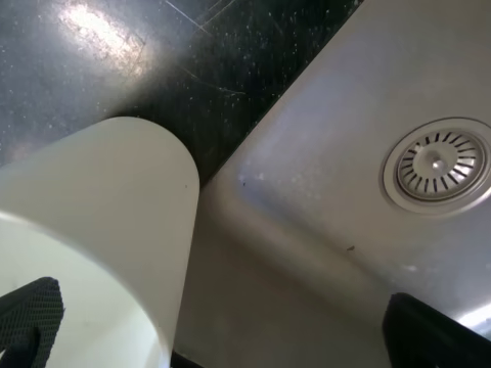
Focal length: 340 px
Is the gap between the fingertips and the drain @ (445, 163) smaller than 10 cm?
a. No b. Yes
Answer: a. No
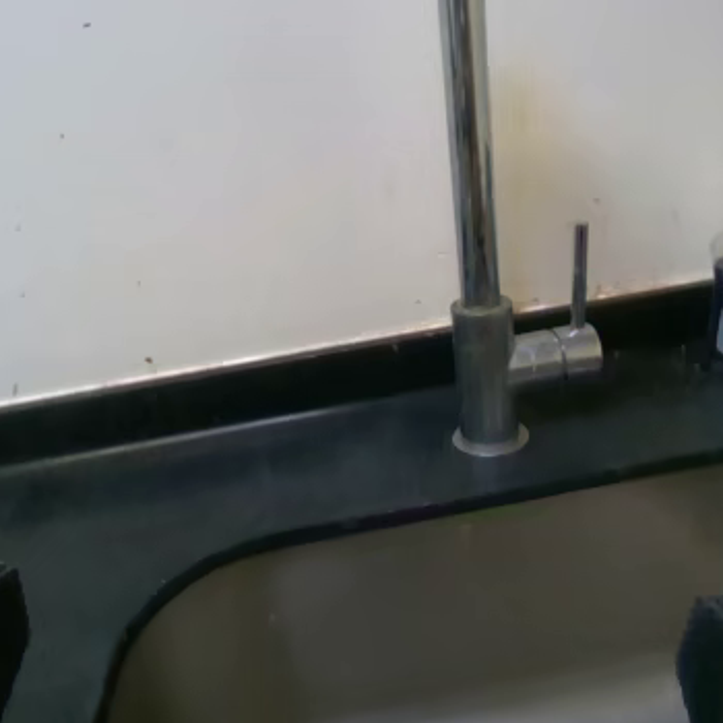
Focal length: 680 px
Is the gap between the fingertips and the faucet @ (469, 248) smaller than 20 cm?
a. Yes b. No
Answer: b. No
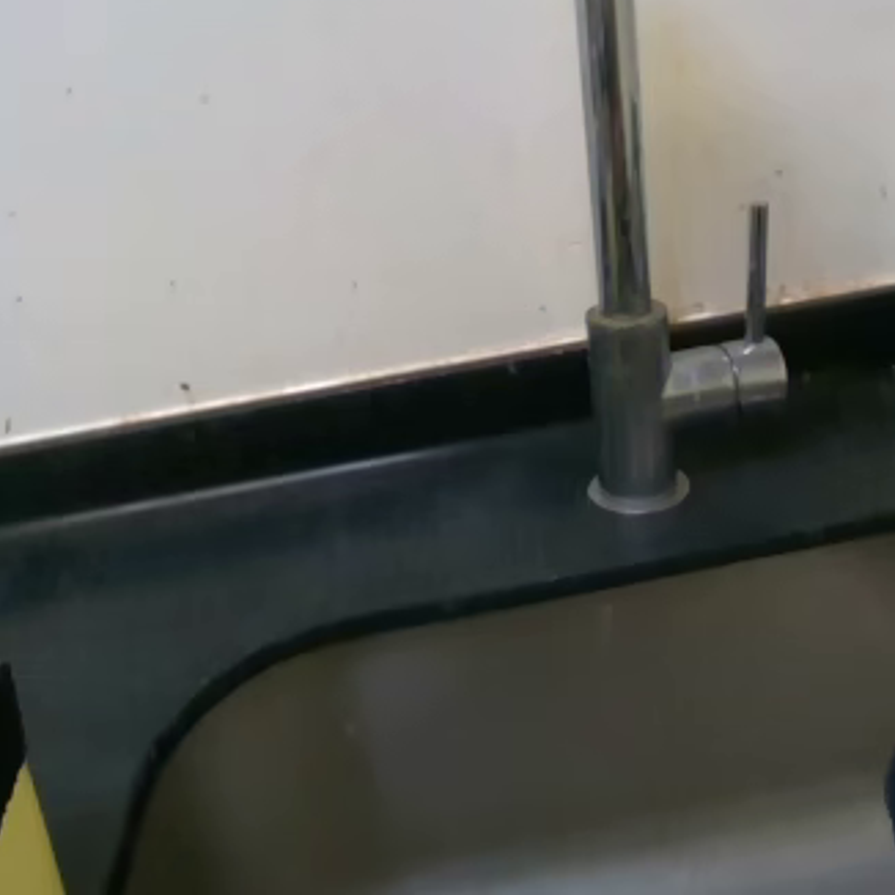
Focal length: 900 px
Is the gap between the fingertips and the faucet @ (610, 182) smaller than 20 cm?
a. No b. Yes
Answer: a. No
